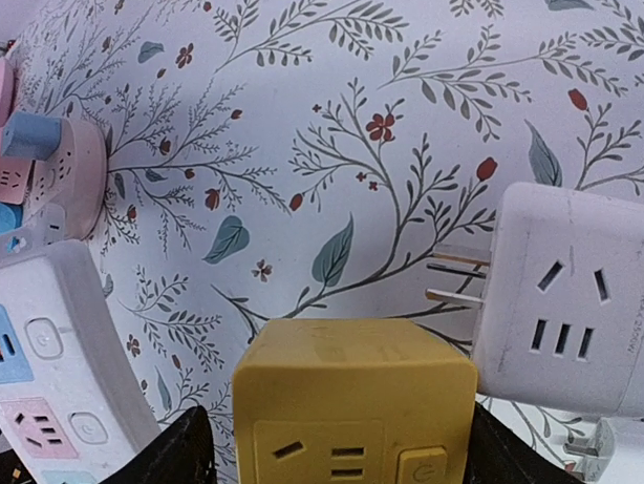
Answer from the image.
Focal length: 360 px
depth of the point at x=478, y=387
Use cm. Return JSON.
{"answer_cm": 8.0}

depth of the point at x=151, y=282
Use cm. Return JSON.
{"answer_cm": 21.2}

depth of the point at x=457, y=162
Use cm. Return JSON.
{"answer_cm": 13.3}

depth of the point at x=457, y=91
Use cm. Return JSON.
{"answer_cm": 13.1}

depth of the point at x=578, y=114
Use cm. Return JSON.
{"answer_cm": 11.0}

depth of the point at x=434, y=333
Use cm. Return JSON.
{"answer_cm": 13.8}

